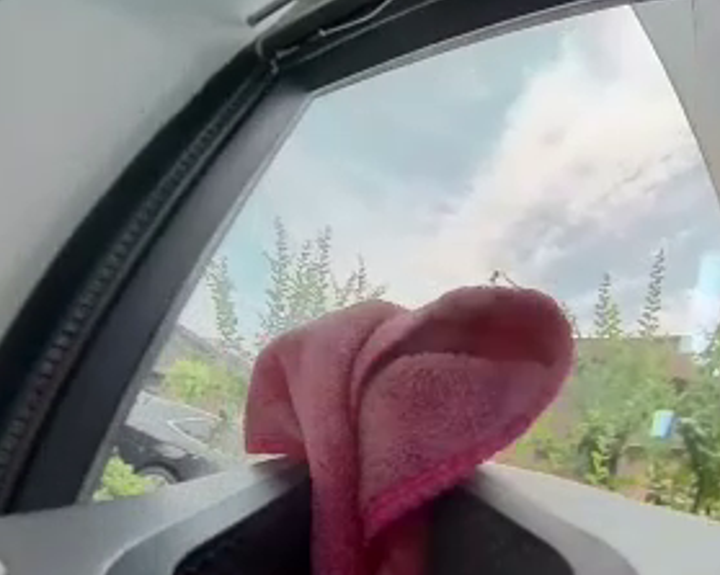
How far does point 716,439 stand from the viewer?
4.356 feet

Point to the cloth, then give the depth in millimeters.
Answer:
(385,493), 87 millimeters

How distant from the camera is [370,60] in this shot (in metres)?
0.497

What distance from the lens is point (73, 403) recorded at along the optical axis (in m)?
0.313

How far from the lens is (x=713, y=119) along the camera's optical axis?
75.6 centimetres

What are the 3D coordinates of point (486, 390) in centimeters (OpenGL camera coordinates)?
(2.8, -2.3, -8.2)

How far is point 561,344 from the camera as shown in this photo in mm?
78

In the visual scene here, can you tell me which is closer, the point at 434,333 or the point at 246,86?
the point at 434,333

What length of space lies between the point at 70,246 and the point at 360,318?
15.12 inches

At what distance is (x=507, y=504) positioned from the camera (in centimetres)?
7.6

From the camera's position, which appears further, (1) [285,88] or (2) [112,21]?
(1) [285,88]

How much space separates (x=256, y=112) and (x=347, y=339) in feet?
1.608

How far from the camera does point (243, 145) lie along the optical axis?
19.05 inches

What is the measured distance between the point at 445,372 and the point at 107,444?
0.386 metres

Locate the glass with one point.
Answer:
(525, 199)

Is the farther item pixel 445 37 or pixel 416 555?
pixel 445 37

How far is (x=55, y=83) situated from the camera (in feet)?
1.088

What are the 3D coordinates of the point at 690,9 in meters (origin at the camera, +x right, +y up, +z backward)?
(0.884, 0.753, -0.695)

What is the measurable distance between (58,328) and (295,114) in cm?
43.2
